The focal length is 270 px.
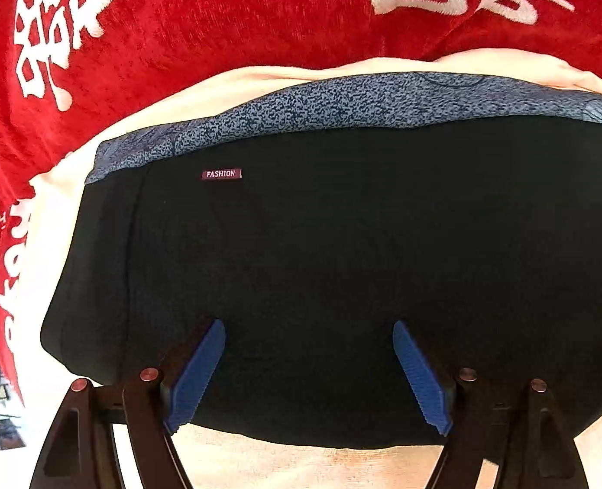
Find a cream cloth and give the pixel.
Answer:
[306,481]

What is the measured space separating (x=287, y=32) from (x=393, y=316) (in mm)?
174

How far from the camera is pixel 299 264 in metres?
0.103

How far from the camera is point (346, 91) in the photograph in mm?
111

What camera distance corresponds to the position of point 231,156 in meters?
0.127

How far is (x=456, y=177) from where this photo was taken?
99mm

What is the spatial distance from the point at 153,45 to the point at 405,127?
0.180 metres

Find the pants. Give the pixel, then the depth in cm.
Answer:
[328,256], 10.2 cm

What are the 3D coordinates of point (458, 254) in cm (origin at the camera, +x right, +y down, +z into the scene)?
(6.0, 0.4, 9.0)

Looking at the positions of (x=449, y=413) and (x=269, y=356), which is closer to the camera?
(x=449, y=413)

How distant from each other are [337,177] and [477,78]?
0.105 meters

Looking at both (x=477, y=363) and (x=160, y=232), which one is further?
(x=160, y=232)

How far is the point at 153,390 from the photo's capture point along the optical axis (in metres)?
0.063

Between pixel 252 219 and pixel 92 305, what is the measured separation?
0.369 feet

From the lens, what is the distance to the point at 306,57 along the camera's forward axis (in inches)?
5.91

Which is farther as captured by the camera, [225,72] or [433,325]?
[225,72]

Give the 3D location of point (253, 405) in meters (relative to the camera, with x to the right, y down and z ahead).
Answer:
(-0.019, 0.063, 0.091)

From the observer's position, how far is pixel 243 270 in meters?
0.107

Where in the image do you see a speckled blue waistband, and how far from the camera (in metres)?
[349, 103], 0.111 metres

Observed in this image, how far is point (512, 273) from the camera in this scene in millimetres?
83
